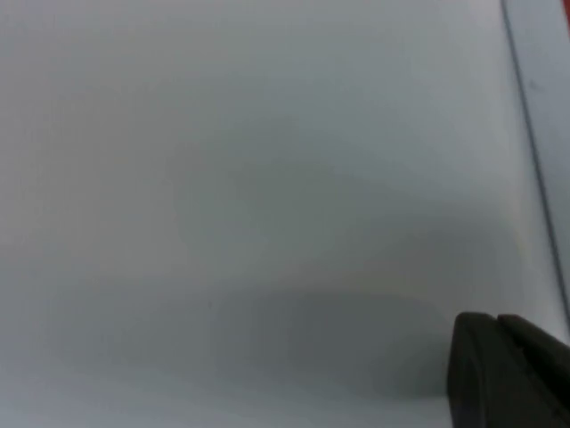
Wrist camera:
<question>Check whether the distance from the camera to pixel column 497, row 356 exceeds 20 centimeters. (yes/no)</question>
<answer>no</answer>
<question>depth from camera for pixel column 493, row 215
Answer in cm. Number only.</question>
<answer>16.8</answer>
<question>From where this photo was taken, how far away is pixel column 411, row 274 (cm)? Number only.</question>
<answer>15.9</answer>
<question>Guess how far pixel column 525, row 337 is from the lens. Answer in cm. Number only.</question>
<answer>9.9</answer>
<question>For this image, determine the depth of pixel column 380, row 236. Answer in cm. Number only.</question>
<answer>16.0</answer>
<question>distance from pixel column 265, row 165 to pixel column 217, row 130 (cm)? Number only.</question>
<answer>1.8</answer>
